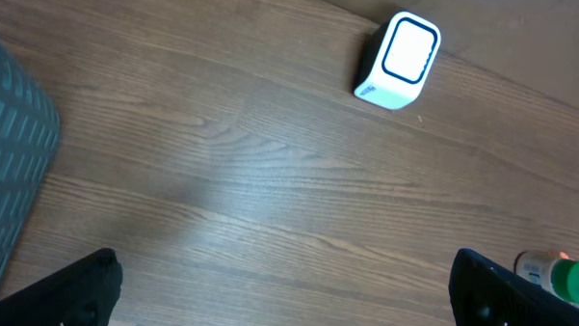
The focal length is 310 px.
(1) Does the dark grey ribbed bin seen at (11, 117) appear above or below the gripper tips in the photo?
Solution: above
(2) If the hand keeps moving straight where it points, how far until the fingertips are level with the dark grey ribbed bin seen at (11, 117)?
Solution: 16.4 cm
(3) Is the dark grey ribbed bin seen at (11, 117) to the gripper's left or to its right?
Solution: left
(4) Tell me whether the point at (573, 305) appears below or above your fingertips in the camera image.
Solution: below
